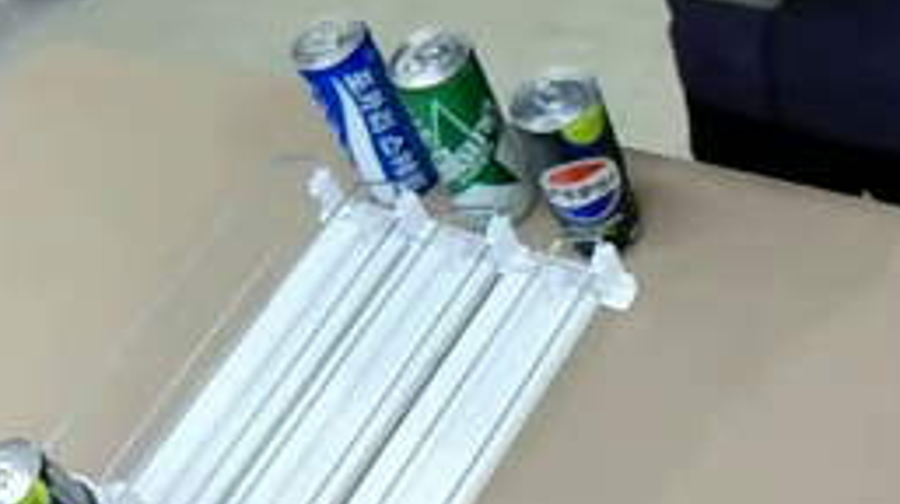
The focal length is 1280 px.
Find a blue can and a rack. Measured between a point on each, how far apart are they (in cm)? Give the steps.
Blue can: pixel (341, 64), depth ≈ 75.9 cm
Rack: pixel (365, 351), depth ≈ 77.4 cm
Offset across the image ≈ 17.5 cm
Depth offset = 77.4 − 75.9 = 1.5 cm
Straight-line distance = √(offset across the image² + depth offset²) = √(17.5² + 1.5²) = 17.6 cm
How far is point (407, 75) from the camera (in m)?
0.722
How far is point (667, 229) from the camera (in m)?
0.759
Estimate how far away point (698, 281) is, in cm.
72.8
